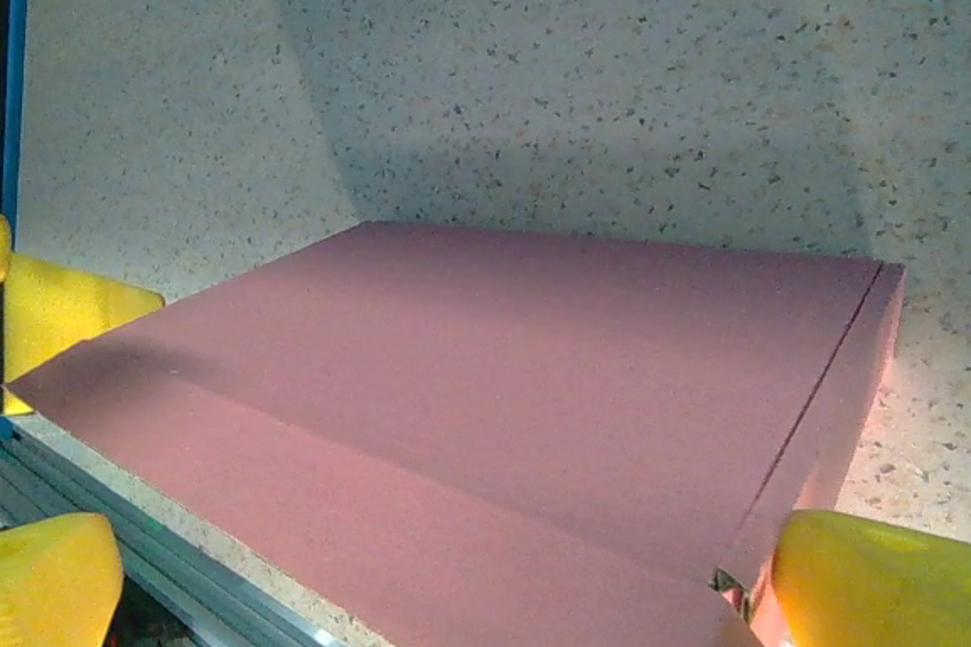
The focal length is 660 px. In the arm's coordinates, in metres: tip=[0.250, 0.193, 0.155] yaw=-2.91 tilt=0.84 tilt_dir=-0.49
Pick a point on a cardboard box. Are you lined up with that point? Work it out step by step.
Cardboard box: pixel (504, 442)
Going straight down, the gripper lands at: (507, 522)
Gap right in the picture: about -0.013 m
Gap up in the picture: about 0.009 m
Picture right, in the arm's axes = (cos(yaw), sin(yaw)) = (cos(-2.91), sin(-2.91)) = (-0.973, -0.230)
Picture up, in the arm's axes = (-sin(yaw), cos(yaw)) = (0.230, -0.973)
Move = gap right * picture right + gap up * picture up = -0.013 * (-0.973, -0.230) + 0.009 * (0.230, -0.973) = (0.015, -0.006) m
Target = tip + move = (0.250, 0.193) + (0.015, -0.006) = (0.265, 0.187) m
Length of the move = sqrt(0.015^2 + (-0.006)^2) = 0.016 m
Lined up (within 0.02 m)? 0.016 < 0.02, so yes
